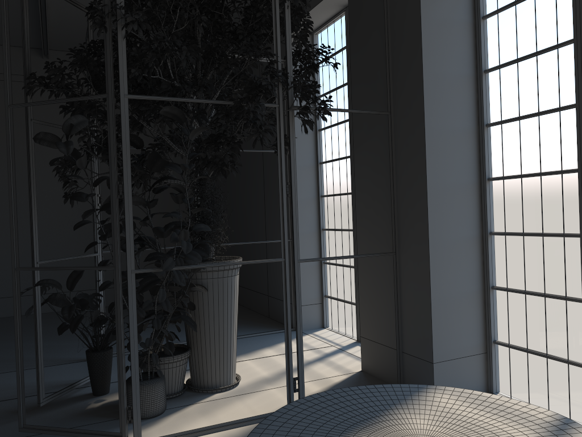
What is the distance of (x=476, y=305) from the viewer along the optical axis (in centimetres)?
394

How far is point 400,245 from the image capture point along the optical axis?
4.06 meters

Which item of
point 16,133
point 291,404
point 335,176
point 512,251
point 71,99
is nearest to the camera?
point 291,404

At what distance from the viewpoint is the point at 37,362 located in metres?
3.86

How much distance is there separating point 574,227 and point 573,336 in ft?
2.36

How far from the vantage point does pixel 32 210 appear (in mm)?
3855

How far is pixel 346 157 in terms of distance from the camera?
5.81 meters

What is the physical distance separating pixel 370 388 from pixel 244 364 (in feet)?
7.09

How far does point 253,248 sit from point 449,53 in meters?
4.54

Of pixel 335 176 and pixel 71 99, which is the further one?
pixel 335 176

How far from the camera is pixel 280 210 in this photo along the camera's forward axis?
366cm

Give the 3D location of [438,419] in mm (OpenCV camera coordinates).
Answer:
(767, 1042, 2622)

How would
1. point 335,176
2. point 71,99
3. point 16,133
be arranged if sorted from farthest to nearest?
point 16,133, point 335,176, point 71,99

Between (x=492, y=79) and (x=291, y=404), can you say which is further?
(x=492, y=79)

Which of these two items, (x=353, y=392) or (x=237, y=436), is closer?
(x=353, y=392)

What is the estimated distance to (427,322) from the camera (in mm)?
3793

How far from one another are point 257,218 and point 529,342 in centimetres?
452

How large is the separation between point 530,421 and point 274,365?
2.77m

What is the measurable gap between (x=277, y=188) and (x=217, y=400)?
131 inches

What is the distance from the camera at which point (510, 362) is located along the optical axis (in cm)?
381

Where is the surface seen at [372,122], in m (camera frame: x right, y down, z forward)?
(0.70, -0.83, 4.35)

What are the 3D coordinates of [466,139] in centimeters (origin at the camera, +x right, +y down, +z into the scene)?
(136, -61, 391)

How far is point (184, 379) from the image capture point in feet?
13.9
